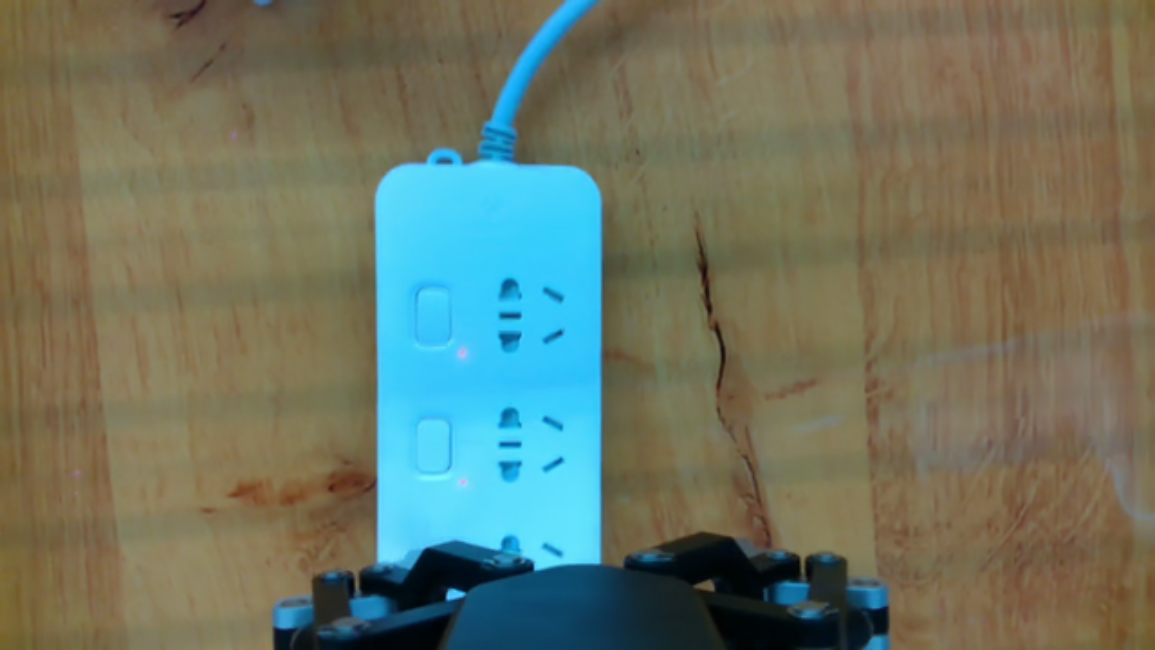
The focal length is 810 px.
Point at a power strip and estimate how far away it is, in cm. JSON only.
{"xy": [488, 224], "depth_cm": 26.6}
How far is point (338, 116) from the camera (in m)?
0.289
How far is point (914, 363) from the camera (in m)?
0.307
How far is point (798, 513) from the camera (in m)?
0.307
